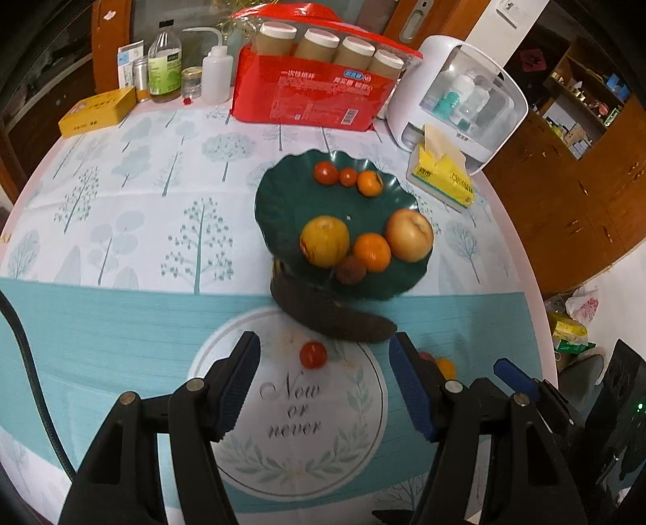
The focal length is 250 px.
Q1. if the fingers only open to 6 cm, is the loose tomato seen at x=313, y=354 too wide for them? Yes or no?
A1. No.

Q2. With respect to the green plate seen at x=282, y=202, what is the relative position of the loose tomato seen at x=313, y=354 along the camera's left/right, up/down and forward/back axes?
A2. 4.0 cm to the right, 16.3 cm down, 7.9 cm back.

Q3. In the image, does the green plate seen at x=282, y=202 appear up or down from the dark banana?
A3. Up.

